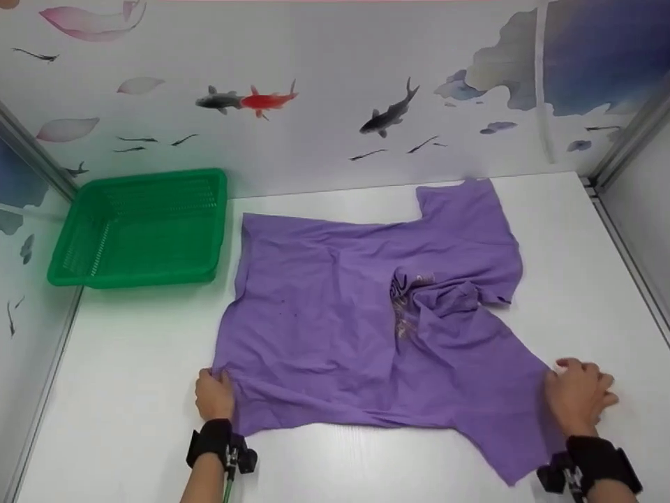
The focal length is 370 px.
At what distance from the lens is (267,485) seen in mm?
582

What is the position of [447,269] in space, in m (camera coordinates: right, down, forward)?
(0.211, 0.034, 0.731)

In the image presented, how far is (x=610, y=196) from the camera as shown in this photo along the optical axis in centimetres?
90.2

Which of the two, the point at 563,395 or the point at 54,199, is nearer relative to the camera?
the point at 563,395

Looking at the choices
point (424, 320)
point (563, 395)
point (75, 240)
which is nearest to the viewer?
point (563, 395)

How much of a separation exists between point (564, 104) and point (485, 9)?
10.41 inches

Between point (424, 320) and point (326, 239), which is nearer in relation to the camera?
point (424, 320)

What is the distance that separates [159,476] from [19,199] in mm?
596

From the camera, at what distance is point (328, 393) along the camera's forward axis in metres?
0.65

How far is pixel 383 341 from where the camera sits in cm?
66.0

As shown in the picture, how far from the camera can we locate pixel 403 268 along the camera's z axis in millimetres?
714

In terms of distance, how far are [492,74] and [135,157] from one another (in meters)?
0.72

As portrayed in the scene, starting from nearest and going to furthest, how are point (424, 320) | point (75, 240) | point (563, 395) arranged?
point (563, 395)
point (424, 320)
point (75, 240)

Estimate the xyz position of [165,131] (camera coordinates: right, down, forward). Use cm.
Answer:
(-34.7, -24.5, 72.5)

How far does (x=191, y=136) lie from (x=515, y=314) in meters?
0.73

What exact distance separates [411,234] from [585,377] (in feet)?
1.23

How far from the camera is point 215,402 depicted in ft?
1.85

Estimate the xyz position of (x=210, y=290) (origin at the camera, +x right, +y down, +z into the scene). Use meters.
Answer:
(-0.266, 0.083, 0.764)

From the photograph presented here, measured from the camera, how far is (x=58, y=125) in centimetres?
67.7

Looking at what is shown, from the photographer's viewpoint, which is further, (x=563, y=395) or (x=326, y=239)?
(x=326, y=239)

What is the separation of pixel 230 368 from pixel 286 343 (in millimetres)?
112

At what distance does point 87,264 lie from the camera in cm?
77.4

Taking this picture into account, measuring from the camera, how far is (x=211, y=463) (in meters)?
0.48
